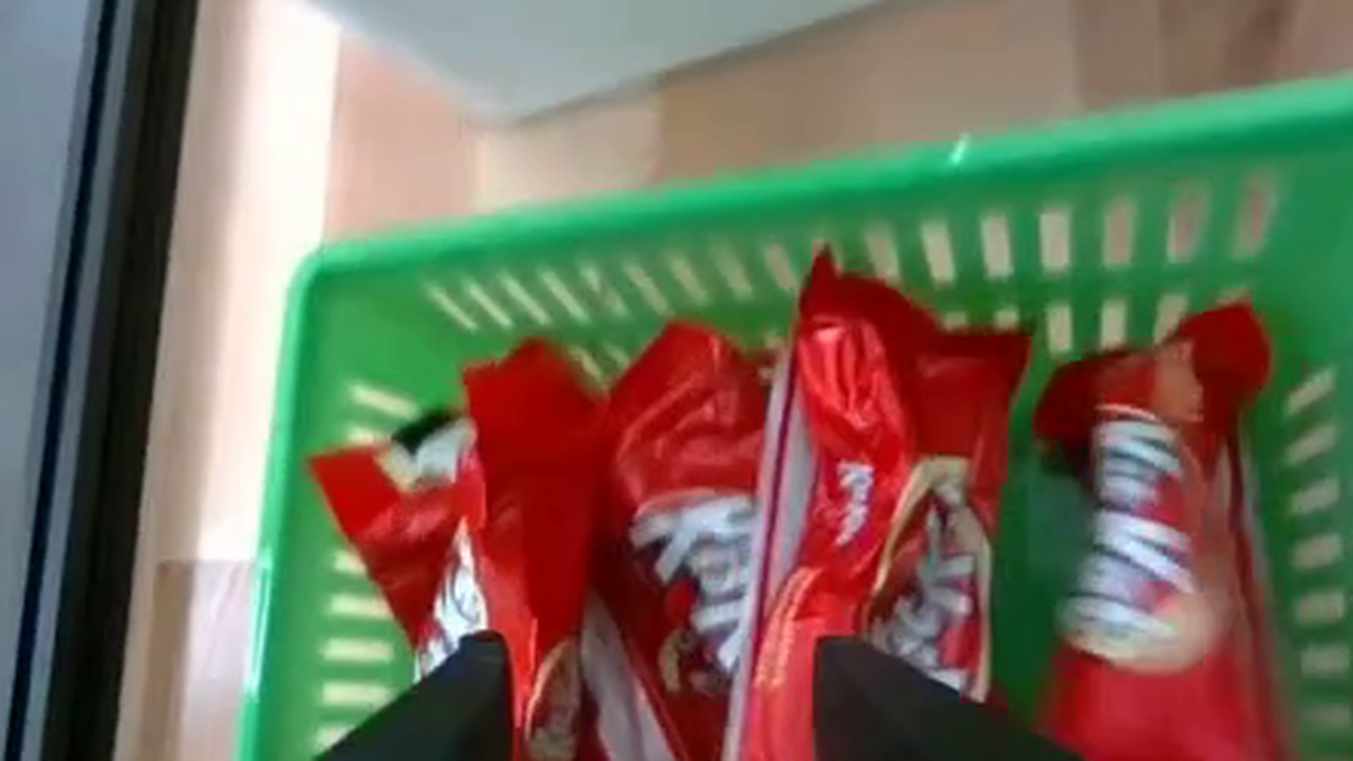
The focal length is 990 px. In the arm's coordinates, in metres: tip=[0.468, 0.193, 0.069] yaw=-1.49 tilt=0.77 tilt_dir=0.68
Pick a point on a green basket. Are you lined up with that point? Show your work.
Green basket: pixel (1299, 157)
Where the gripper would land if lowered vertically: (736, 690)
Error right in the image: about 0.067 m
Error up in the image: about 0.051 m
Image right, in the arm's axes = (cos(yaw), sin(yaw)) = (cos(-1.49), sin(-1.49)) = (0.081, -0.997)
Image up, in the arm's axes = (-sin(yaw), cos(yaw)) = (0.997, 0.081)
Move = error right * image right + error up * image up = 0.067 * (0.081, -0.997) + 0.051 * (0.997, 0.081) = (0.056, -0.063) m
Target = tip + move = (0.468, 0.193) + (0.056, -0.063) = (0.524, 0.130) m
Length of the move = sqrt(0.056^2 + (-0.063)^2) = 0.084 m
Lined up (within 0.02 m)? 0.084 >= 0.02, so no
